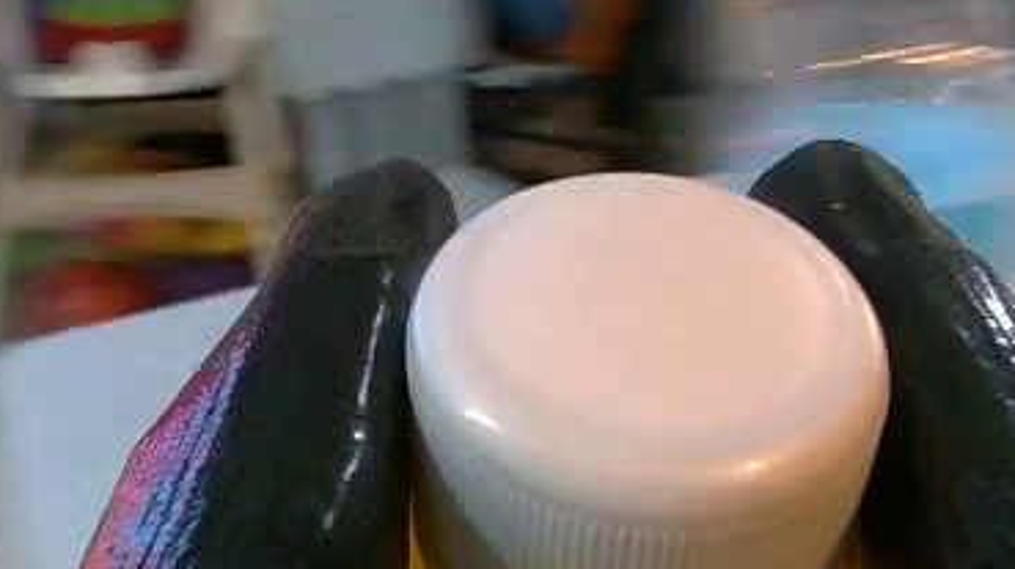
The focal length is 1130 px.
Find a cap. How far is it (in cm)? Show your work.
Pixel: (653, 369)
Opposite edges: (419, 434), (878, 434)
Size in pixels = 878 − 419 = 459 px
Physical size ≈ 2.5 cm
Distance from the camera = focal length × physical size / size in pixels = 1130 × 2.5 / 459 = 6.2 cm
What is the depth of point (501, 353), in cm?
6.3
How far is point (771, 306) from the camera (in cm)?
6.5
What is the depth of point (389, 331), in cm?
6.9
